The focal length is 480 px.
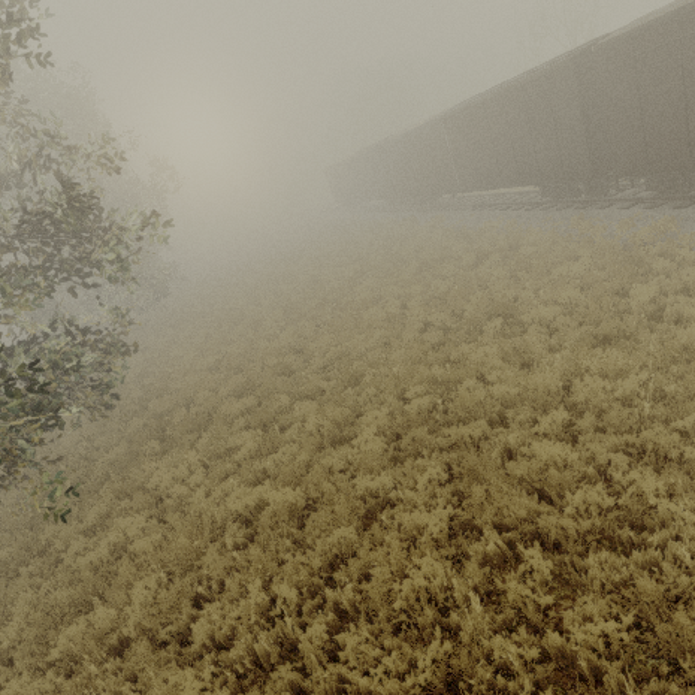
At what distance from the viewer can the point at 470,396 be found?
8.40 m

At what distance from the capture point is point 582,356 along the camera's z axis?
834 cm

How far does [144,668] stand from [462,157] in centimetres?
2256

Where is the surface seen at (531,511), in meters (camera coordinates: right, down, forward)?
(2.35, 2.11, 6.05)

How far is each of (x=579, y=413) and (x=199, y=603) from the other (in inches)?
264

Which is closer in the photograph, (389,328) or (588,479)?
(588,479)

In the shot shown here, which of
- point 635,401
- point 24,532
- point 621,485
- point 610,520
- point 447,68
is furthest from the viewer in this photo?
point 447,68

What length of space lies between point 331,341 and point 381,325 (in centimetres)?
159

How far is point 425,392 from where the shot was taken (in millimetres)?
9923

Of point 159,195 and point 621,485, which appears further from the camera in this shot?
point 159,195

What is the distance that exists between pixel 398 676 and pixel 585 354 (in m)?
5.98

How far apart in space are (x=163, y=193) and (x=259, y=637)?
33.2m

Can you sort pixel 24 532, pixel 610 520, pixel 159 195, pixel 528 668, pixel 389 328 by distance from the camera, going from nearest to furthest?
pixel 528 668, pixel 610 520, pixel 24 532, pixel 389 328, pixel 159 195

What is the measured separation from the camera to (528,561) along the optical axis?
5.32m

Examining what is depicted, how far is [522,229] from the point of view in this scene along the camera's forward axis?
61.1ft

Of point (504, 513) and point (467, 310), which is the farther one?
point (467, 310)

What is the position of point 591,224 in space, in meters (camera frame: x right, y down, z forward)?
(7.77, -3.89, 15.26)

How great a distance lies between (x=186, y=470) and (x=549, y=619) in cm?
782

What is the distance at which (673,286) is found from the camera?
33.6ft

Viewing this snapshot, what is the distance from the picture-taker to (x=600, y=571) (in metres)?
4.99

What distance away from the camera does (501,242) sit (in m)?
17.7
